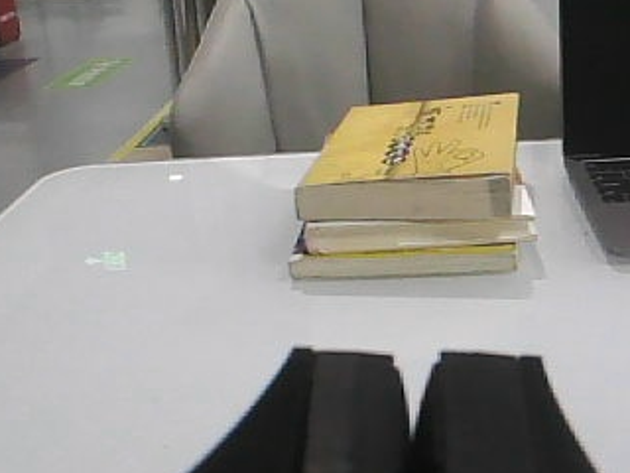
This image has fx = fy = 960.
**Question:** For my depth test, please say which of pixel (528, 337) and pixel (386, 367) is the farther object.
**Answer:** pixel (528, 337)

**Question:** What distance is pixel (166, 442) from the camera at? Answer in mm. Digits only.
**Answer:** 498

**Question:** the depth at pixel (566, 444)? Answer in mm. Digits only.
**Answer:** 96

**Question:** Which of pixel (197, 148) and pixel (461, 146) is at the front, depth-wise?
**Answer:** pixel (461, 146)

**Question:** please estimate depth for pixel (499, 444)
Answer in mm. Digits only.
**Answer:** 95

